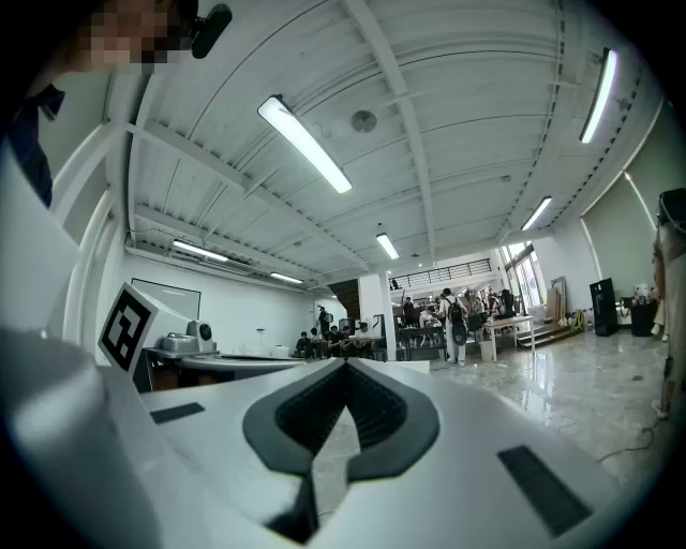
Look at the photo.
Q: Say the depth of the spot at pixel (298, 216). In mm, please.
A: 2511 millimetres
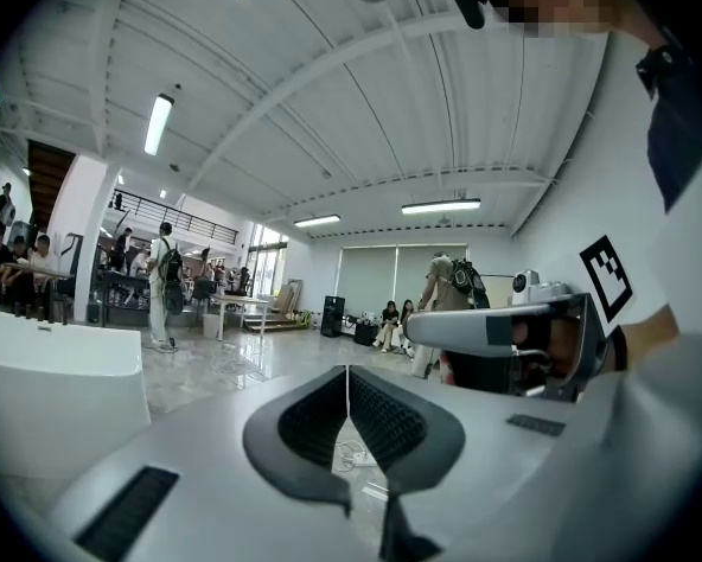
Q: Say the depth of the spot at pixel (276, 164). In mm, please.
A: 2361 millimetres
